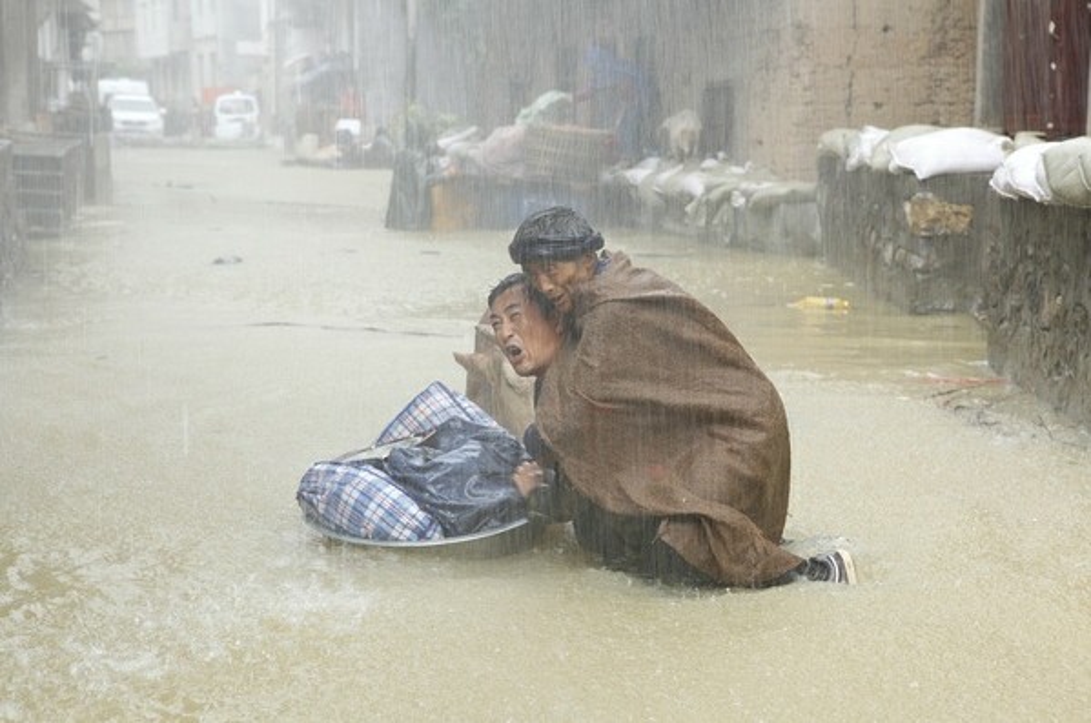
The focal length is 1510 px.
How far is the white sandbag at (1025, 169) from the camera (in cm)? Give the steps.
Opposite edges: (989, 181), (1047, 181)
Actual span: about 25.7 cm
Apparent span = 1047 - 989 = 58 px
Distance from the camera = focal length * actual span / apparent span = 1510 * 25.7 / 58 = 669.1 cm
